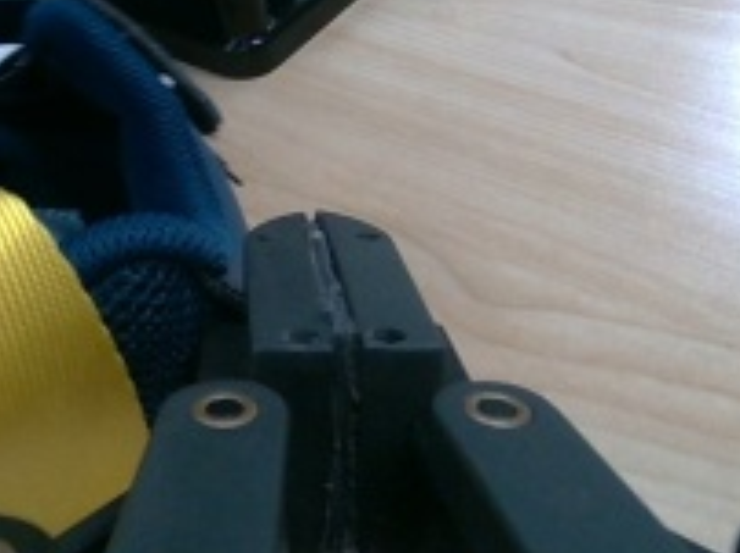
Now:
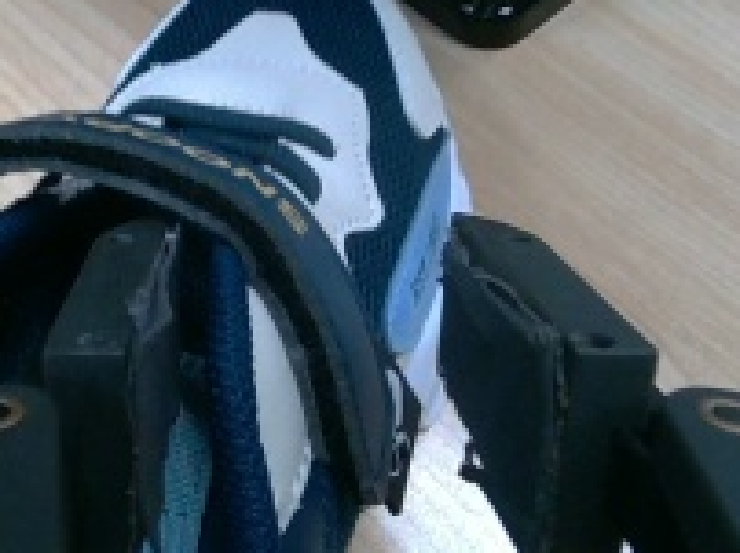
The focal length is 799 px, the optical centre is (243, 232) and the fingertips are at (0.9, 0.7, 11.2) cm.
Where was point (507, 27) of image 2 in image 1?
[261, 56]
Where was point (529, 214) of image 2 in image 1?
[299, 179]
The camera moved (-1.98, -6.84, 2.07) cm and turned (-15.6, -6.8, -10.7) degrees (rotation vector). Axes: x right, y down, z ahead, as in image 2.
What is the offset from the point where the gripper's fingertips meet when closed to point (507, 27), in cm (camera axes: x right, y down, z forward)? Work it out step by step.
In image 1: (261, 56)
Lens distortion: small
Without the rotation = (261, 56) rotated by (15.6, 6.8, 10.7) degrees = (422, -179)
Shift in y = -179 - 27 = -206 px
Pixels from centre = -179 - 232 = -411 px
Depth = (focal length × move down - pixels from centre × move ahead) / shift = (799 × (-6.84) - (-411) × 2.07) / (-206) = (-5465.16 - (-850.77)) / (-206) = -4614.39 / (-206) = 22.4 cm
Right of the camera = (x - centre x) × depth / focal length = (507 - 243) × 22.4 / 799 = 7.4 cm
Down from the camera = (y - centre y) × depth / focal length = (27 - 232) × 22.4 / 799 = -5.7 cm
From the fingertips = (right, down, depth) - fingertips = (7.4, -5.7, 22.4) - (0.9, 0.7, 11.2) = (6.5, -6.4, 11.2) cm
Between the fingers? no
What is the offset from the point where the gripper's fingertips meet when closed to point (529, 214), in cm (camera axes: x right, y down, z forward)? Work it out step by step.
In image 1: (299, 179)
Lens distortion: small
Without the rotation = (299, 179) rotated by (15.6, 6.8, 10.7) degrees = (432, -29)
Shift in y = -29 - 214 = -243 px
Pixels from centre = -29 - 232 = -261 px
Depth = (focal length × move down - pixels from centre × move ahead) / shift = (799 × (-6.84) - (-261) × 2.07) / (-243) = (-5465.16 - (-540.27)) / (-243) = -4924.89 / (-243) = 20.3 cm
Right of the camera = (x - centre x) × depth / focal length = (529 - 243) × 20.3 / 799 = 7.3 cm
Down from the camera = (y - centre y) × depth / focal length = (214 - 232) × 20.3 / 799 = -0.5 cm
From the fingertips = (right, down, depth) - fingertips = (7.3, -0.5, 20.3) - (0.9, 0.7, 11.2) = (6.4, -1.2, 9.1) cm
Between the fingers? no
